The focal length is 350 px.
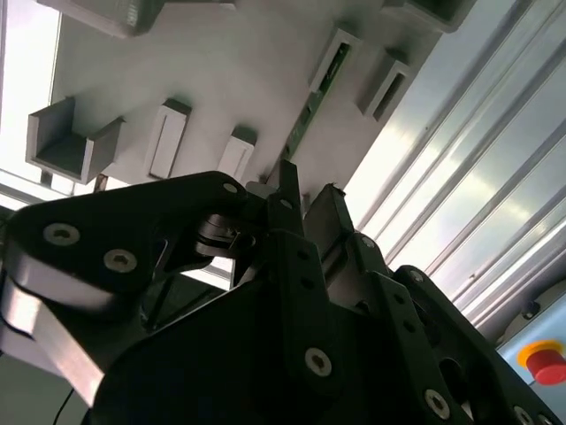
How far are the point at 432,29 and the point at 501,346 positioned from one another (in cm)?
26.9

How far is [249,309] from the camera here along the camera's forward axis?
0.077 meters

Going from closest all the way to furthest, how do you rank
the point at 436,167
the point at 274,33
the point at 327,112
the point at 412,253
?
the point at 274,33, the point at 327,112, the point at 436,167, the point at 412,253

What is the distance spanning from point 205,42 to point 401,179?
0.165 metres

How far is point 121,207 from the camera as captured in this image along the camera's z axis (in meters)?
0.081

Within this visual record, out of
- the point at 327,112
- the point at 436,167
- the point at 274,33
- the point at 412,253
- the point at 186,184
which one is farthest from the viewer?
the point at 412,253

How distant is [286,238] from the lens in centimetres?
9.3

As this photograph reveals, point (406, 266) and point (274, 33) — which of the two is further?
point (274, 33)

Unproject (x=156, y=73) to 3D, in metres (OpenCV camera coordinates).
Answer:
(-0.079, -0.086, 0.220)

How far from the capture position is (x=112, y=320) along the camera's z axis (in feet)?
0.218

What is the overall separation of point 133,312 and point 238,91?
7.20 inches

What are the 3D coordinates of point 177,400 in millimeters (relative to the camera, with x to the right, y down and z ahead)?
(-16, 30, 55)

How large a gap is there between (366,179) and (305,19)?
0.117 meters

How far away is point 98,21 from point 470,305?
13.93 inches

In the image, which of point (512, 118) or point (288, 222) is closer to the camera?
point (288, 222)

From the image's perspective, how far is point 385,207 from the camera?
275 millimetres

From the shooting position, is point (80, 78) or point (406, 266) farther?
point (80, 78)

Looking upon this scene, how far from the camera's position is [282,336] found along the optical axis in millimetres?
65

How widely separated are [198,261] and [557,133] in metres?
0.262

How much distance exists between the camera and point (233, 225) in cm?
10.7

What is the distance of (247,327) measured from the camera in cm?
7.3

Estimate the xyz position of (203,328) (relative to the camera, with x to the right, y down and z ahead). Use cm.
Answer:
(-1.5, 2.3, 6.8)

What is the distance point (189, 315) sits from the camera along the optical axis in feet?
0.229
